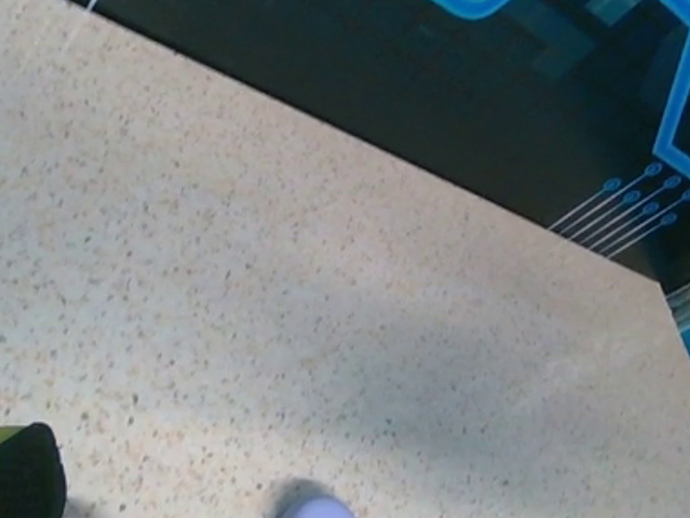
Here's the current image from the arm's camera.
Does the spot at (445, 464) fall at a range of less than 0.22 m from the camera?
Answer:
no
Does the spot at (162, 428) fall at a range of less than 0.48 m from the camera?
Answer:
yes
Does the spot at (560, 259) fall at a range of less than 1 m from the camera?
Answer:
yes
